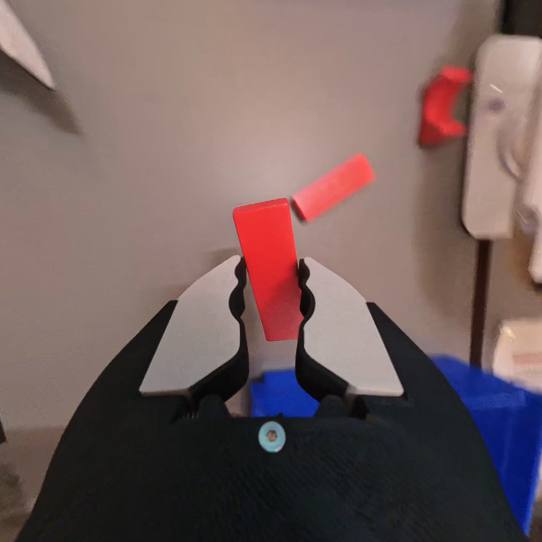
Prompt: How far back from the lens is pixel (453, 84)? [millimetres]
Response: 246 mm

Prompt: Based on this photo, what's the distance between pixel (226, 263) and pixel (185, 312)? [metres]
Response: 0.038 m

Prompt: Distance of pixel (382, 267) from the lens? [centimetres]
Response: 29.3 cm

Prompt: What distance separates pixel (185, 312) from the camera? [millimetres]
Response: 88 mm

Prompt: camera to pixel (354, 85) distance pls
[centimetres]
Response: 25.5 cm

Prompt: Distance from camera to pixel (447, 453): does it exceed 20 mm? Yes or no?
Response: yes

